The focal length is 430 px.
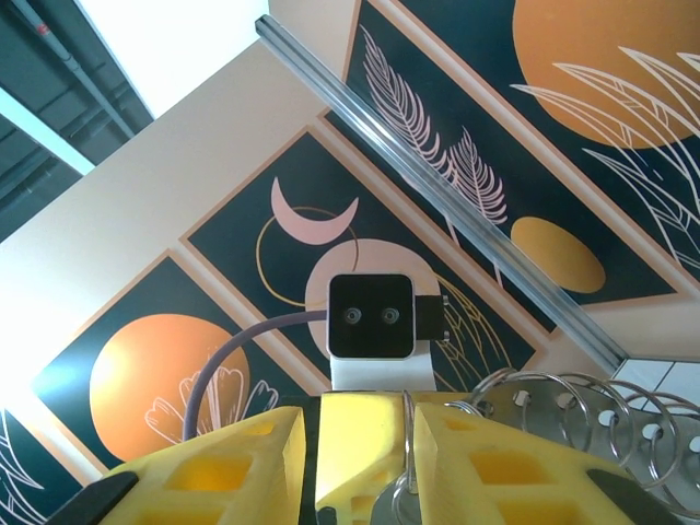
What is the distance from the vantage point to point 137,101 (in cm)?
255.2

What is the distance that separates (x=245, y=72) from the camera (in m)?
0.832

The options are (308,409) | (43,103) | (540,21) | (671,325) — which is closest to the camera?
(308,409)

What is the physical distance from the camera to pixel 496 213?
0.777 meters

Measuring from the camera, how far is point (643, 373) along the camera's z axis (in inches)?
27.57

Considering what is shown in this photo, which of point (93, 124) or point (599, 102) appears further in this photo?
point (93, 124)

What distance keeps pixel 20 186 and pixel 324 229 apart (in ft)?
7.986

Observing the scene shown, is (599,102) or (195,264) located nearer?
(599,102)

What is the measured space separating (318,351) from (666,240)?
541mm

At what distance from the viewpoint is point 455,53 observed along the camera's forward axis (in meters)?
0.566

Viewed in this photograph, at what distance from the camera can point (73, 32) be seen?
218.0 centimetres

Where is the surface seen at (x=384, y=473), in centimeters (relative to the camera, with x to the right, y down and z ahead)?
(0.9, 5.3, 11.0)

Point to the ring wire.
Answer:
(407,438)

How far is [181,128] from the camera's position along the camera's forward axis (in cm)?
79.8

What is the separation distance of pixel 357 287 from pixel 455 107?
526 millimetres

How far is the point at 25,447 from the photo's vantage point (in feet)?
2.241

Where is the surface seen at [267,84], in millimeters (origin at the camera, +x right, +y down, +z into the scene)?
(-160, -353, 835)

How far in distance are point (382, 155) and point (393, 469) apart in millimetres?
783
